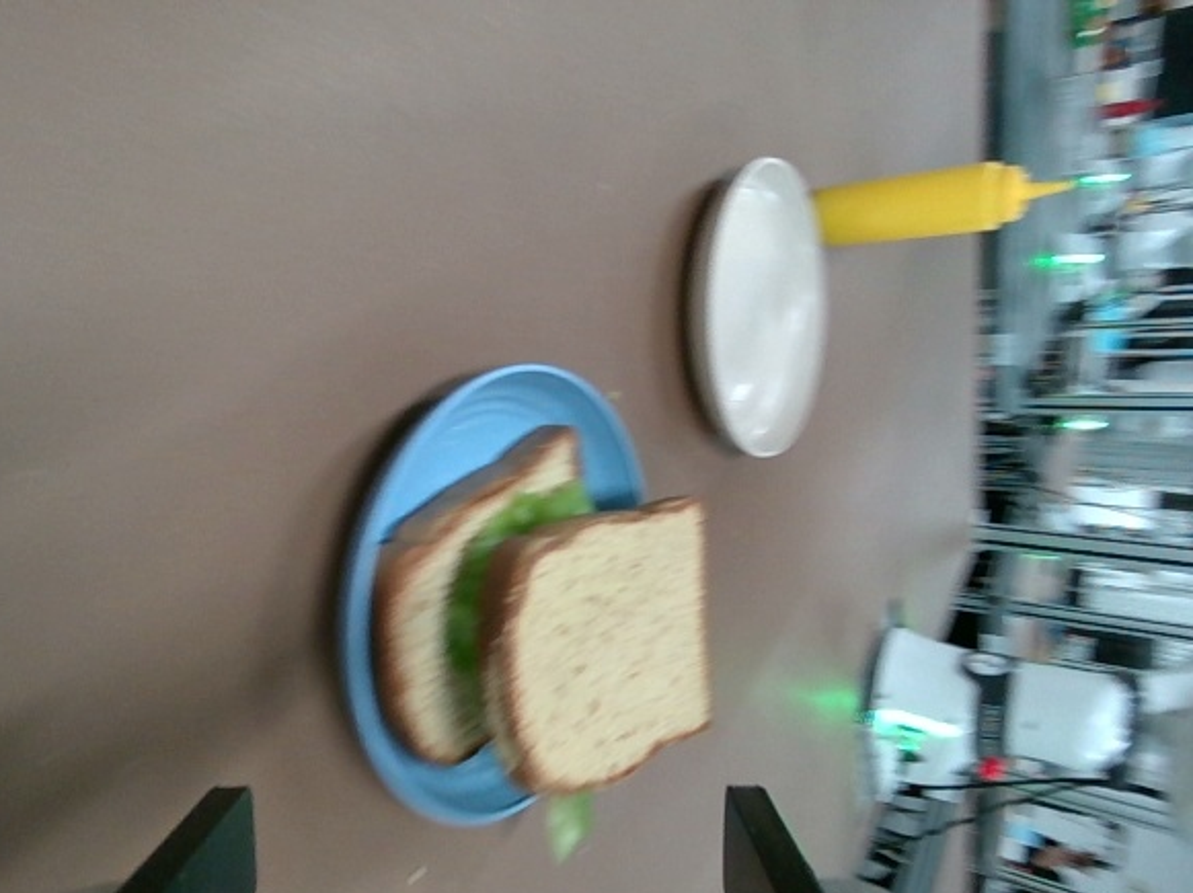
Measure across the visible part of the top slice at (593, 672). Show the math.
True size ≈ 11.1 cm
Endpoints: (587, 514), (599, 785)
Apparent size = sqrt((599 - 587)^2 + (785 - 514)^2) = 271 px
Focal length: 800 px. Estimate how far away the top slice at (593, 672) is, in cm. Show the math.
Depth = focal length * true size / apparent size = 800 * 11.1 / 271 = 32.8 cm
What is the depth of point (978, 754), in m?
0.916
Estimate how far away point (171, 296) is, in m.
0.240
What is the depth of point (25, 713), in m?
0.217
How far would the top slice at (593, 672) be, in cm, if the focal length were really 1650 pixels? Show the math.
Depth = focal length * true size / apparent size = 1650 * 11.1 / 271 = 67.6 cm
